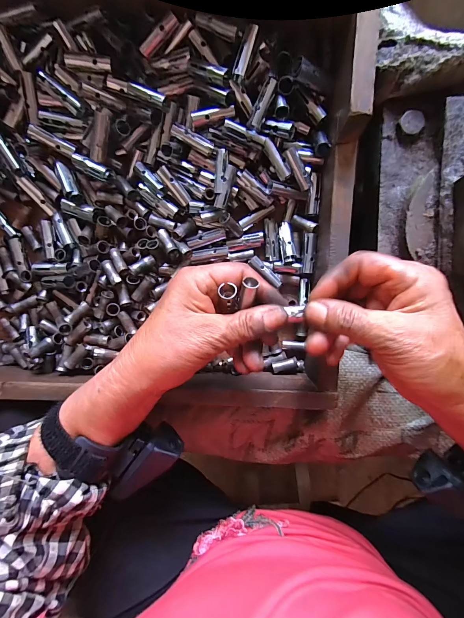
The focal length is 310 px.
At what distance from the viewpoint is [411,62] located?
234mm

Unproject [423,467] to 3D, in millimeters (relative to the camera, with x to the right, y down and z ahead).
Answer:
(145, 120, 232)

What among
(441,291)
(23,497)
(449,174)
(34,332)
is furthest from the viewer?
(34,332)

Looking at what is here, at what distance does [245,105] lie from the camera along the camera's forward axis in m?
0.257

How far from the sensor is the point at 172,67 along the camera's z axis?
25.4 centimetres

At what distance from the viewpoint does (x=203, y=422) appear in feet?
1.096

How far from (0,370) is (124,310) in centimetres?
14.6

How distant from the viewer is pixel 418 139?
25.5 cm

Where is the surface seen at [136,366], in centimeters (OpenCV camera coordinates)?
(-6.4, 3.8, 20.4)

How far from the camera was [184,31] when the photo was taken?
243 millimetres

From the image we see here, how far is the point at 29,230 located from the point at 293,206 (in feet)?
0.854

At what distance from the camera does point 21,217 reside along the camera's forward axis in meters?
0.299

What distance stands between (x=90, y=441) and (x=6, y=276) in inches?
7.76

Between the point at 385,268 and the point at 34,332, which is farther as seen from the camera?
the point at 34,332

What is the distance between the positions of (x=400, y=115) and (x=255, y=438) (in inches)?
13.09

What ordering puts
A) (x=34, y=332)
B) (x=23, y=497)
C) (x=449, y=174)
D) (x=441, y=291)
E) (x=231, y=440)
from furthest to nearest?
(x=231, y=440), (x=34, y=332), (x=449, y=174), (x=23, y=497), (x=441, y=291)

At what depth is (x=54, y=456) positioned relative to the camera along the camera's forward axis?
21.8cm

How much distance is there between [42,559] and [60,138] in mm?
333

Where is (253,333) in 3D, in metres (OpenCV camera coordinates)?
(0.015, 0.017, 0.211)

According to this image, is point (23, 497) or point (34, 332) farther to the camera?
point (34, 332)

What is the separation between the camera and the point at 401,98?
247mm

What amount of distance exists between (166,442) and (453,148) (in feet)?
1.073

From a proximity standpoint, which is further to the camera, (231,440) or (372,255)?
(231,440)
